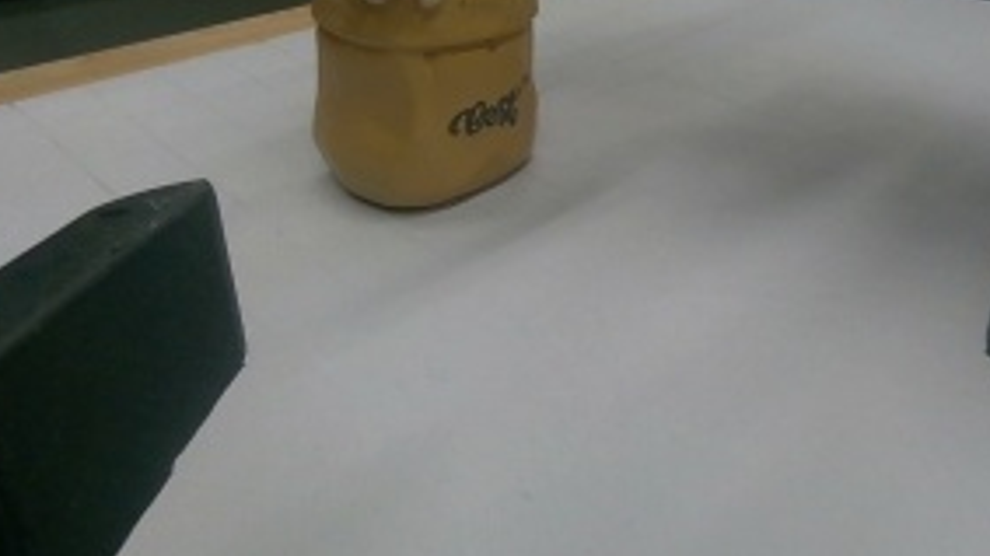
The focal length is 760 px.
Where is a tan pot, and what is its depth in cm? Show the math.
Pixel: (425, 106)
Opposite edges: (320, 82), (529, 82)
Size in pixels = 529 - 320 = 209 px
True size ≈ 7.3 cm
Distance = focal length × true size / size in pixels = 760 × 7.3 / 209 = 26.5 cm
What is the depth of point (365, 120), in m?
0.258
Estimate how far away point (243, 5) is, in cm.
170.5
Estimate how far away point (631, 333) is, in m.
0.226
